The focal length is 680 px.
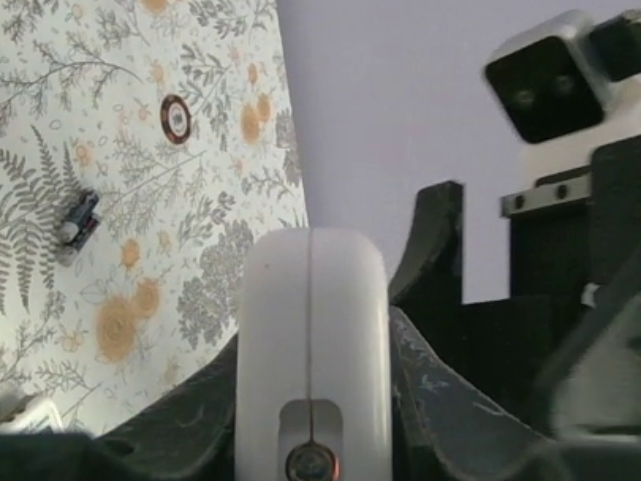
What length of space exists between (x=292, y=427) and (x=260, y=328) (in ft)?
0.035

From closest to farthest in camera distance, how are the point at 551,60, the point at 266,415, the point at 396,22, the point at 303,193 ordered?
the point at 266,415 → the point at 551,60 → the point at 396,22 → the point at 303,193

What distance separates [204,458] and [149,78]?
19.64 inches

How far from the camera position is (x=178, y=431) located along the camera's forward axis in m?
0.079

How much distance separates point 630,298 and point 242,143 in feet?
1.762

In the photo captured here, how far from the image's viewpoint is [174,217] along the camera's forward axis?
0.554m

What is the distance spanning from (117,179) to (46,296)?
10.7 cm

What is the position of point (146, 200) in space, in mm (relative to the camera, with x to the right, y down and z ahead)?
(-131, -31, 519)

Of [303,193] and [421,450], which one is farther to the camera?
[303,193]

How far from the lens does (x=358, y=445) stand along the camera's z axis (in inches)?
2.67

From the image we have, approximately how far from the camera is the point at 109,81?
48.4cm

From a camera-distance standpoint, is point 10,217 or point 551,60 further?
point 10,217

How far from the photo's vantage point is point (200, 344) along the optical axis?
23.04 inches

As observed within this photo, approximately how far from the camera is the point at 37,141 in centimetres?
41.8

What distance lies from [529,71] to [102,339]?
0.335 m

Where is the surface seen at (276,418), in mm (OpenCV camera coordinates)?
(-4, 18, 69)

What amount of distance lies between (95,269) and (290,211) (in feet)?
1.107

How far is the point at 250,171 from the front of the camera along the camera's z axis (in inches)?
26.84

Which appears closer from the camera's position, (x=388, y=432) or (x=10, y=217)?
(x=388, y=432)

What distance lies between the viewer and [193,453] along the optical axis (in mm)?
71

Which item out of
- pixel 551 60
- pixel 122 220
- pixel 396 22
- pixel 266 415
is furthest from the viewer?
pixel 396 22

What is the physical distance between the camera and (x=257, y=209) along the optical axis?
69.4 cm

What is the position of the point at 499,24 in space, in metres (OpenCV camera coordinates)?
(0.189, -0.228, 0.707)
